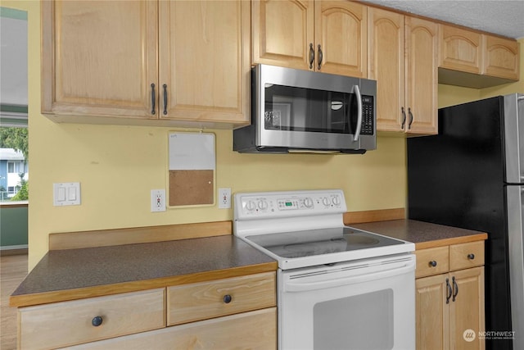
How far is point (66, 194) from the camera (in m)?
1.53
